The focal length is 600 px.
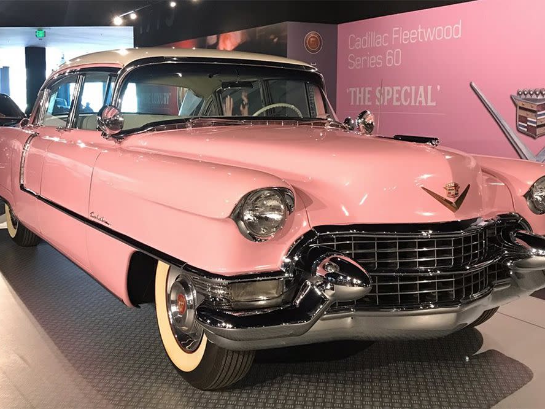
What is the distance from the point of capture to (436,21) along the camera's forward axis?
5.65m

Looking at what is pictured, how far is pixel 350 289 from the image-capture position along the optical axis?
2.02 meters

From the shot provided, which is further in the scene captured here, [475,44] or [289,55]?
[289,55]

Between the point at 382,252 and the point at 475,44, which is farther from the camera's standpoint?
the point at 475,44

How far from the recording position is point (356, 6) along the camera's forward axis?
714cm

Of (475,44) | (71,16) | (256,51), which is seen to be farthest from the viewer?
(71,16)

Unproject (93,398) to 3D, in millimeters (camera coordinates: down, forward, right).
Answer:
(804, 2471, -741)

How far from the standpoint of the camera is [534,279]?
102 inches

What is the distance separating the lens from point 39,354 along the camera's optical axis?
114 inches

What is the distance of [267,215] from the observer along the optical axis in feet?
6.86

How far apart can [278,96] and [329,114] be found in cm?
34

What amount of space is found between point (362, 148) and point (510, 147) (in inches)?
121

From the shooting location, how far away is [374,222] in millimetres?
2246

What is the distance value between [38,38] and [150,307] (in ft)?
52.4

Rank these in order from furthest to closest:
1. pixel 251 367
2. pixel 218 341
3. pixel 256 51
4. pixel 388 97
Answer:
pixel 256 51 → pixel 388 97 → pixel 251 367 → pixel 218 341

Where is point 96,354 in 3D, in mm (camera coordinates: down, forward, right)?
(727, 2903, -858)

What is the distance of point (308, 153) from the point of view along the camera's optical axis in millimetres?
2490

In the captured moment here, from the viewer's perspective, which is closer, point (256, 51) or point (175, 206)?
point (175, 206)

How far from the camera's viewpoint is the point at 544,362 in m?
2.90

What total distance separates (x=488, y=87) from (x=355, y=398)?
144 inches

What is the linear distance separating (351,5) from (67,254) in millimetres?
5084

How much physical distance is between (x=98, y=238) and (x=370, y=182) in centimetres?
139

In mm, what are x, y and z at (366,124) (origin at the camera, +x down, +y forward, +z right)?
(-503, 3746, 587)
